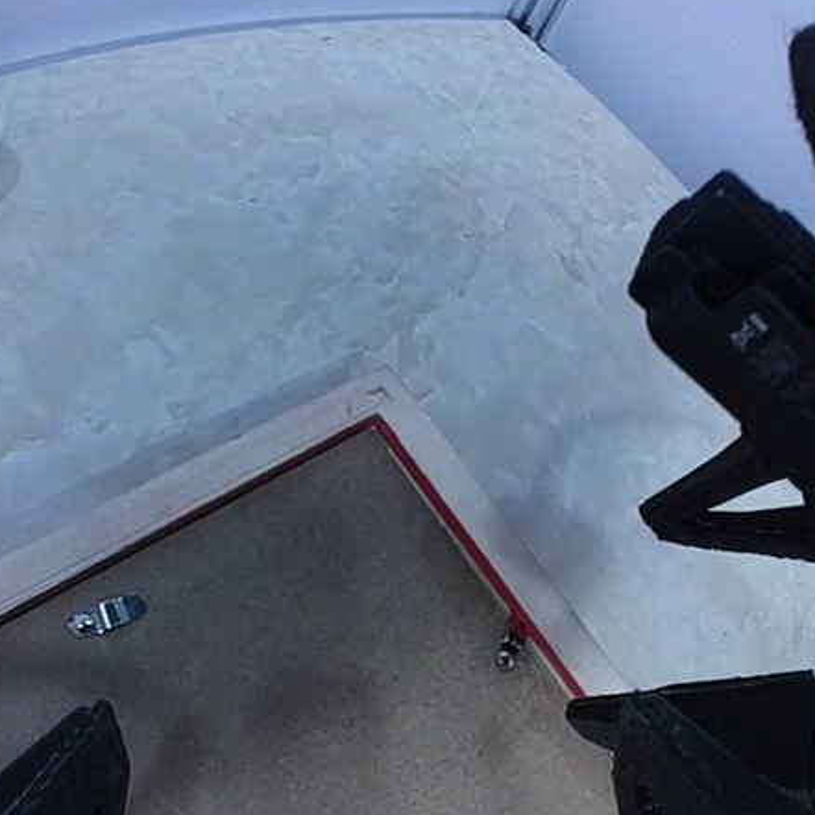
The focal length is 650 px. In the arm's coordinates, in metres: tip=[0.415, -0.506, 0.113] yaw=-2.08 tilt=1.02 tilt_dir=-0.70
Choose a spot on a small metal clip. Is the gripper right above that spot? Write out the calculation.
Small metal clip: at (108, 614)
Where the gripper would land: (275, 756)
Gap right in the image ≈ -0.049 m
Gap up in the image ≈ 0.037 m
Image right, in the arm's axes = (cos(yaw), sin(yaw)) = (cos(-2.08), sin(-2.08)) = (-0.487, -0.873)
Image up, in the arm's axes = (-sin(yaw), cos(yaw)) = (0.873, -0.487)
Move = gap right × image right + gap up × image up = -0.049 × (-0.487, -0.873) + 0.037 × (0.873, -0.487) = (0.056, 0.025) m
Goal = tip + move = (0.415, -0.506) + (0.056, 0.025) = (0.471, -0.481) m
Length of the move = √(0.056² + 0.025²) = 0.061 m
Lined up (within 0.02 m)? 0.061 ≥ 0.02, so no
